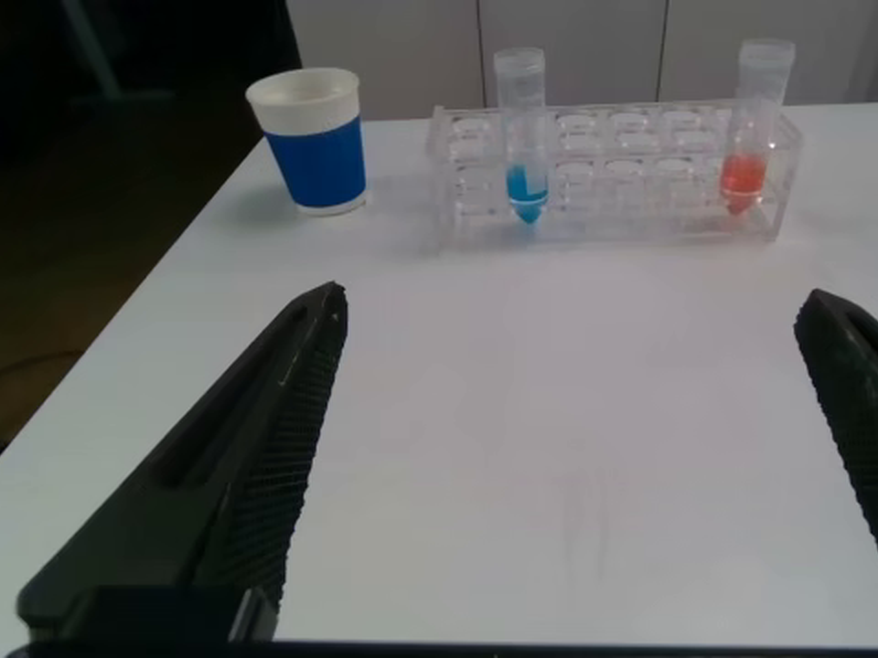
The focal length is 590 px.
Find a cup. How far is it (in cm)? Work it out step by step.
Pixel: (304, 148)
Edge pixels: (300, 71), (311, 215)
Size in the image = sqrt((311 - 300)**2 + (215 - 71)**2) = 144 px
Real size ~ 10.8 cm
Depth = focal length * real size / size in the image = 590 * 10.8 / 144 = 44.2 cm
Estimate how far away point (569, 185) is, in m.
0.398
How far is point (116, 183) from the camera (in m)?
2.206
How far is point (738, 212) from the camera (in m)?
0.408
